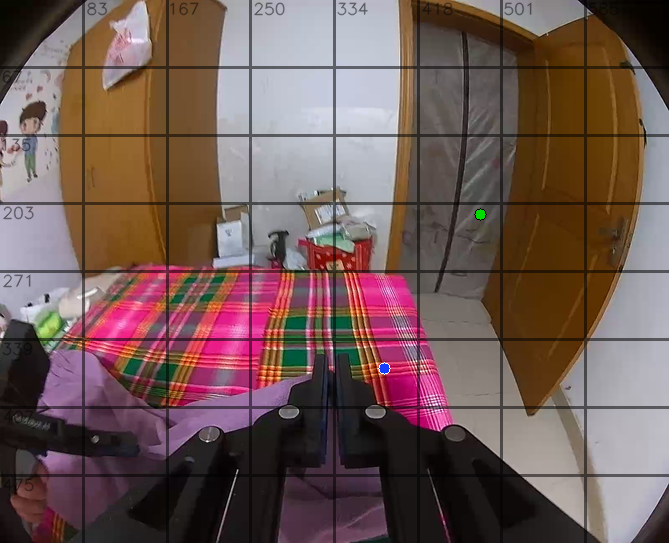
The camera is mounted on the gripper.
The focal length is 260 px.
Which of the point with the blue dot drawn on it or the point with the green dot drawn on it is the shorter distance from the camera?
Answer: The point with the blue dot drawn on it
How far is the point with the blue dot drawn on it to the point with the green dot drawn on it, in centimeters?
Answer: 158.9 centimeters
